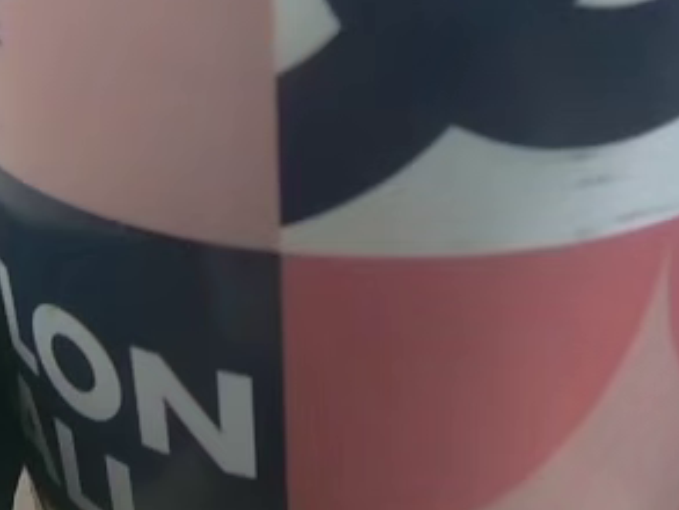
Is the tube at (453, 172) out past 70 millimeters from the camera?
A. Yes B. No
B. No
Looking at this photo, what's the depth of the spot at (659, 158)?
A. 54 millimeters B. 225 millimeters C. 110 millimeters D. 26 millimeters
A. 54 millimeters
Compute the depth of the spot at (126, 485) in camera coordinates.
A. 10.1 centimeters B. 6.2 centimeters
B. 6.2 centimeters
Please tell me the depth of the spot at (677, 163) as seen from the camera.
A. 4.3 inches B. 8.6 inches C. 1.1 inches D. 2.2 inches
D. 2.2 inches
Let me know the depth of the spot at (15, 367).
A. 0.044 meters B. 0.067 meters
B. 0.067 meters
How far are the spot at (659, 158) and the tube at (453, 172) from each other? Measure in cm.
1.3 centimeters
